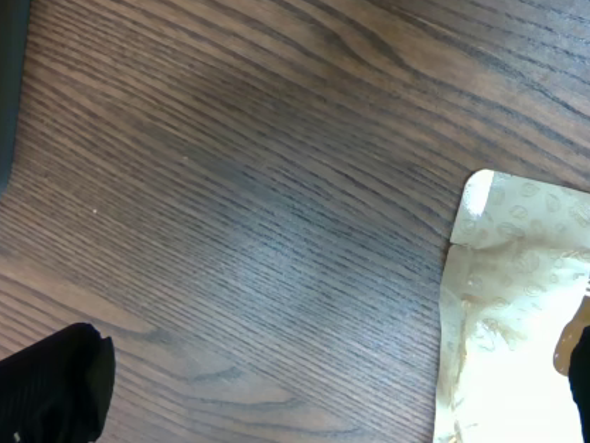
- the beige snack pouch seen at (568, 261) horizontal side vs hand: right
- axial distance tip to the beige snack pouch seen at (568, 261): 6 cm
